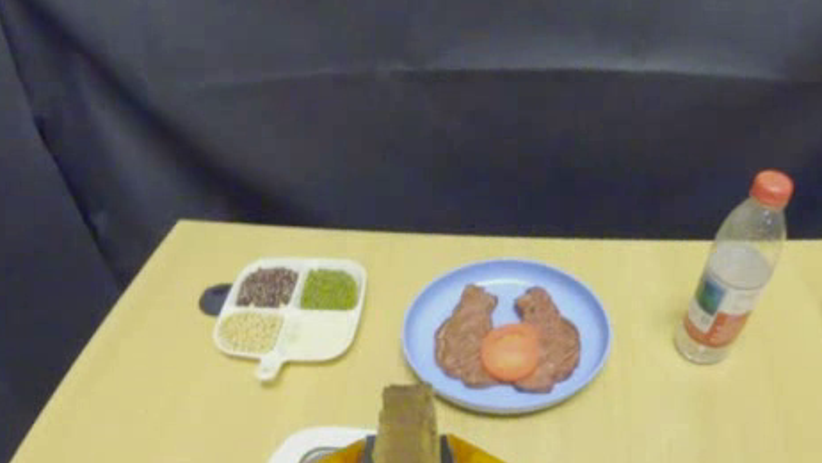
**If the bottle at <748, 246> were knocked straight sideways toward the closer of the photo's left and right edges, which edge would it head for, left or right?**
right

**Which way must the camera pan, left or right, for the bottle at <748, 246> to arrive at the middle of the frame?**
right

